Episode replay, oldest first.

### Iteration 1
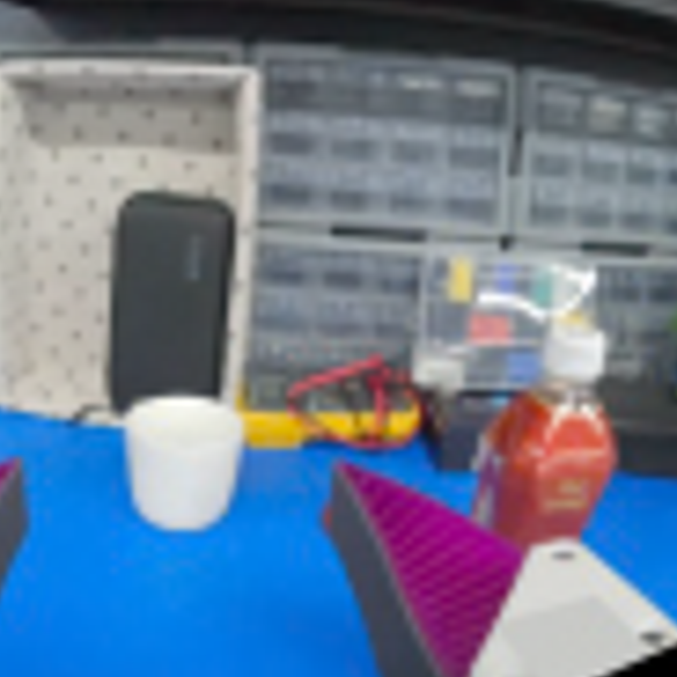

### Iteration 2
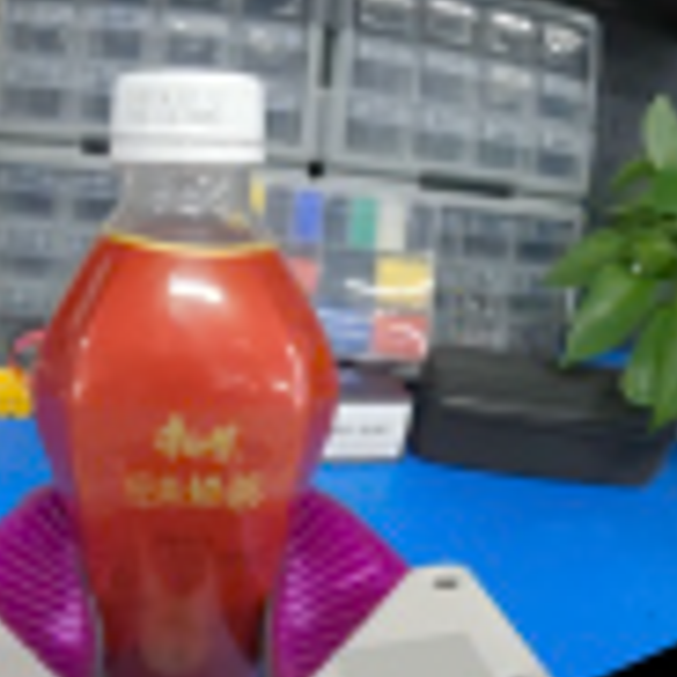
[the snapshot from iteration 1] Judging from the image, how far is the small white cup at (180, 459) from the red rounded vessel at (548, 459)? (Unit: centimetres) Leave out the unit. 26.8
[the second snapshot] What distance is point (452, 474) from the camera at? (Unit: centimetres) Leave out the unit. 47.3
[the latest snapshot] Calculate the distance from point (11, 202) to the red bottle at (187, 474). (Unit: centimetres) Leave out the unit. 46.9
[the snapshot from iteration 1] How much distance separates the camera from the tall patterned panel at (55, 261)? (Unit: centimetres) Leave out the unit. 63.3
